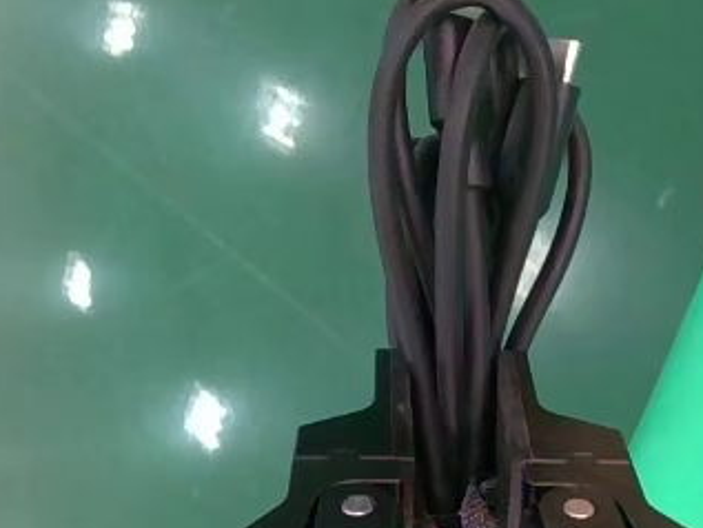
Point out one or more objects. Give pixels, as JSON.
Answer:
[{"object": "data cable", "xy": [471, 200]}]

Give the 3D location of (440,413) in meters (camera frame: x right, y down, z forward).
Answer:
(0.014, 0.024, 0.151)

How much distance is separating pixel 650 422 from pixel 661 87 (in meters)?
0.146

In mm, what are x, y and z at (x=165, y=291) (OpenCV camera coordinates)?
(-141, 23, 747)

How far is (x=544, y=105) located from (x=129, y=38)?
2.151ft

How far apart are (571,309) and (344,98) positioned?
196 millimetres

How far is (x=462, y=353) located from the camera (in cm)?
14.9

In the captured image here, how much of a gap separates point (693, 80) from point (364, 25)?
210 mm

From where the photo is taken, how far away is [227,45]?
2.159 ft

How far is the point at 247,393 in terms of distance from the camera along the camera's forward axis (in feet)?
2.193

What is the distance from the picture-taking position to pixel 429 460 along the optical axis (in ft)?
0.493

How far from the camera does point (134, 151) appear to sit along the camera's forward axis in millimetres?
767

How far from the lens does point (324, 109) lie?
0.586m

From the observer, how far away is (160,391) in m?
0.763

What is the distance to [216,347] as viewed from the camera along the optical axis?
2.277ft
